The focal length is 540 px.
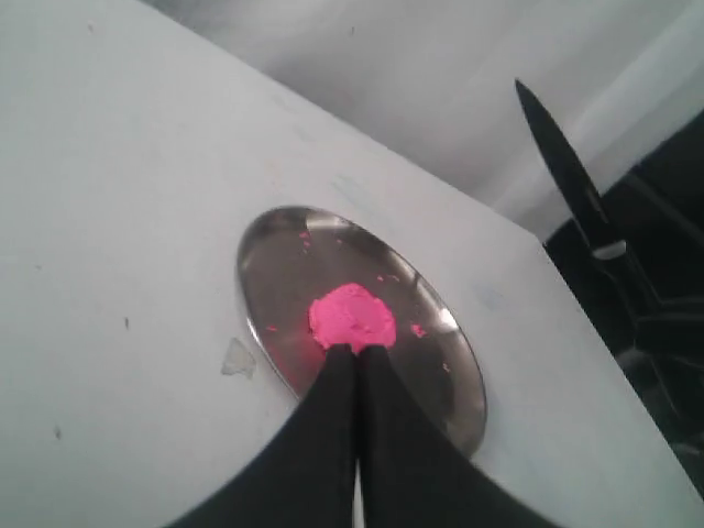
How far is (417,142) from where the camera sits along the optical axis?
0.943 metres

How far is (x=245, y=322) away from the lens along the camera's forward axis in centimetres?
36.3

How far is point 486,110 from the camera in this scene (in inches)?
36.10

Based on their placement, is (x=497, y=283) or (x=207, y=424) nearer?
(x=207, y=424)

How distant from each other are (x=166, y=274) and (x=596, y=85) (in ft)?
2.721

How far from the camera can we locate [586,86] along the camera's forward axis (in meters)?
0.916

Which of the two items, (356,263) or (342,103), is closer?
(356,263)

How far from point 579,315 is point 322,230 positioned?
1.970ft

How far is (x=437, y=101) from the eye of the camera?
2.916 ft

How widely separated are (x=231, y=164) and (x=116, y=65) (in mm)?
135

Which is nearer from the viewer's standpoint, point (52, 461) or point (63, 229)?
point (52, 461)

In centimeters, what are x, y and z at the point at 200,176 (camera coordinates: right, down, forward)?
(-12.5, -5.3, 45.4)

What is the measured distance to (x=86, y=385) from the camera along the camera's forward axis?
0.258 metres

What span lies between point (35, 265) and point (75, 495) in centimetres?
12.3

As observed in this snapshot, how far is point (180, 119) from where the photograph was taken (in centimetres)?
50.1

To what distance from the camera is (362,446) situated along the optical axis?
0.090 m

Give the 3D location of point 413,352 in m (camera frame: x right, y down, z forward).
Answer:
(0.055, 0.100, 0.476)

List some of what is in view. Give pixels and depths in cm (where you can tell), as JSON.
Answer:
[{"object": "small clear scrap", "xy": [237, 356]}, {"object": "pink dough", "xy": [352, 317], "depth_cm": 39.9}]
